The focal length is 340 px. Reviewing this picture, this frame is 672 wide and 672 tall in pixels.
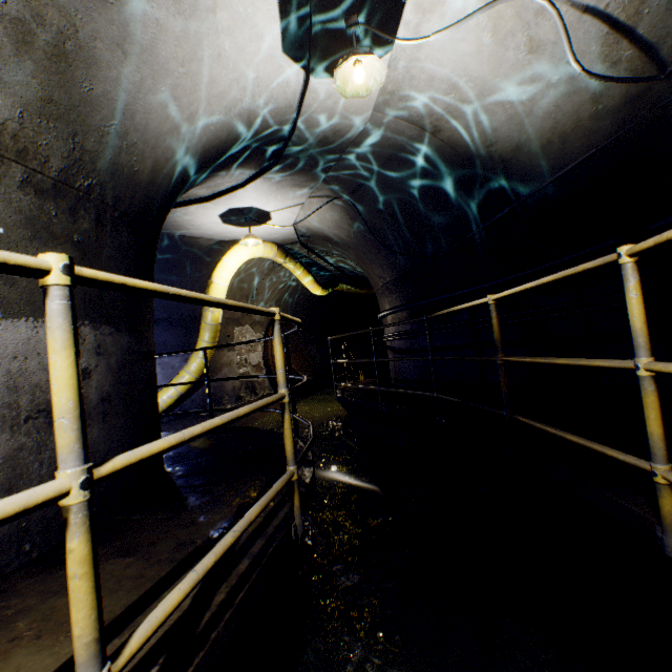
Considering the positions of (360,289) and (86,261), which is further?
(360,289)

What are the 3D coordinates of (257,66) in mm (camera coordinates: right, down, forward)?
(-731, -2517, 3141)

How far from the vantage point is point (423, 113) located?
4035 millimetres

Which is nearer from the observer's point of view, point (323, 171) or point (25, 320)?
point (25, 320)

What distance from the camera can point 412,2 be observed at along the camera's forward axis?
2.89m

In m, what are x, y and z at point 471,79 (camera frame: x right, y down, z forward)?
(1.37, -2.60, 3.40)

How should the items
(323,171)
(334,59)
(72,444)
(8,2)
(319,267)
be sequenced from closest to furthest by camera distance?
(72,444) → (8,2) → (334,59) → (323,171) → (319,267)

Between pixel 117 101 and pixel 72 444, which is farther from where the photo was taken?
pixel 117 101

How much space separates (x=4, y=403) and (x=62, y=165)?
151cm

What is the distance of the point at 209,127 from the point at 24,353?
8.60ft

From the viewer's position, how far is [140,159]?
272cm

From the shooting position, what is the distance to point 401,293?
21.9ft

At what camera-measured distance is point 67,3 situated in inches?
75.0

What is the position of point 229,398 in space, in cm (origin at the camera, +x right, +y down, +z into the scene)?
(-299, 175, 944)

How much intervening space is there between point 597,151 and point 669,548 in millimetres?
3117

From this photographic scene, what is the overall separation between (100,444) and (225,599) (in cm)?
158

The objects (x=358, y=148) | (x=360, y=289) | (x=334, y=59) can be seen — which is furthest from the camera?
(x=360, y=289)

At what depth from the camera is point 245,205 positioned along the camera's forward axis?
20.0 ft

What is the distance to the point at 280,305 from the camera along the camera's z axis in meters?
12.5

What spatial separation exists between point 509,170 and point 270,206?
402 centimetres

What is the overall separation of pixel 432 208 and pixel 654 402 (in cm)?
441

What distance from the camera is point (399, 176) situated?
513cm

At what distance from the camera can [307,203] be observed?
649 cm
